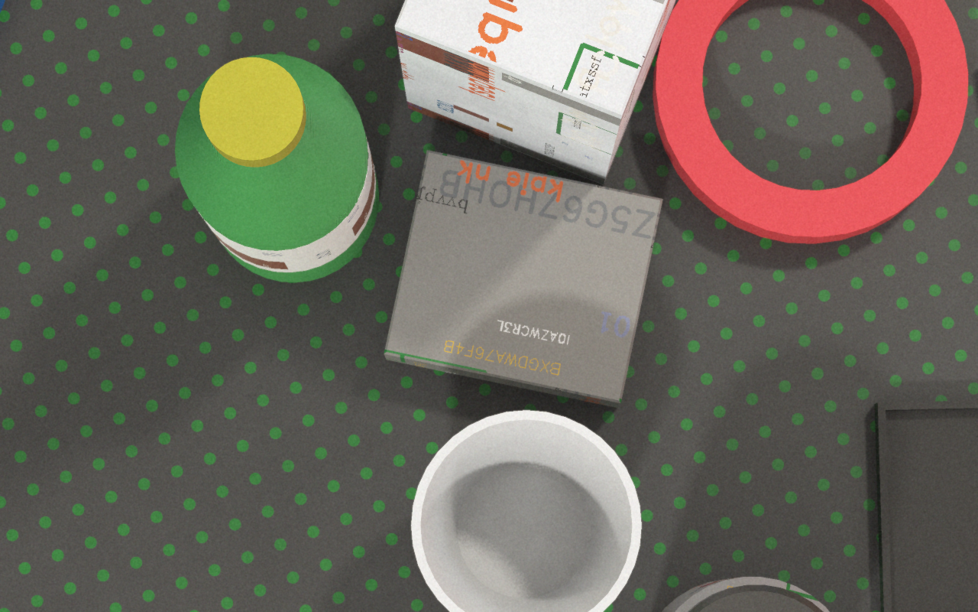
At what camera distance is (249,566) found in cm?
128.8

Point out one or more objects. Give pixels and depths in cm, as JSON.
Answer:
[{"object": "box", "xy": [523, 278], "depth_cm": 126.5}, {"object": "bottle", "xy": [279, 167], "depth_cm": 109.7}]

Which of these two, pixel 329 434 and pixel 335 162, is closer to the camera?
pixel 335 162

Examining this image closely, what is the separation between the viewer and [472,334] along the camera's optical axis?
1.264m

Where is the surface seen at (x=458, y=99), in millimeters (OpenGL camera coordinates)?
(-10, 68, -1227)

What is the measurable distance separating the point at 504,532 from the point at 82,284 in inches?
6.75

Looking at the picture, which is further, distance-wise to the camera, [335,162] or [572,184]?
[572,184]

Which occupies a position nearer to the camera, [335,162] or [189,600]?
[335,162]

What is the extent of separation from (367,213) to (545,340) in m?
0.077

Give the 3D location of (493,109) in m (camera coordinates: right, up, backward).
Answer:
(0.001, 0.065, -1.215)

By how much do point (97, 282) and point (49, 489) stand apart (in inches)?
2.92

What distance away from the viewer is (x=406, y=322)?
1264 mm

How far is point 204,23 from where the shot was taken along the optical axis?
1304mm

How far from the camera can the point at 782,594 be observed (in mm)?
1170

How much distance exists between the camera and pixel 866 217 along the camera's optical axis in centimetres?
127.4

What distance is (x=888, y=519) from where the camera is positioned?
50.34 inches

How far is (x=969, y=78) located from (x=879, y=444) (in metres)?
0.134

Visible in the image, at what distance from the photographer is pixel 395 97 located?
1.302 metres
